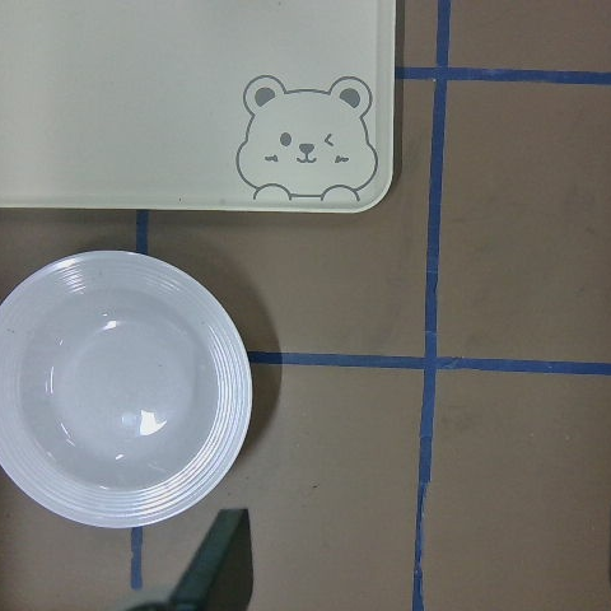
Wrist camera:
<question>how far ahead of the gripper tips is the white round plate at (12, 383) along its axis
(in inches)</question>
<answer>Something like 12.3 in.</answer>
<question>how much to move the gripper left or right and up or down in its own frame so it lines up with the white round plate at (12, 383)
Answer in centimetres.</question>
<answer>It's 31.6 cm to the left and 3.7 cm down in the gripper's frame.</answer>
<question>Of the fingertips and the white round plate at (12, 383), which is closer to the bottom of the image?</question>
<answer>The fingertips are closer to the bottom edge than the white round plate at (12, 383).</answer>
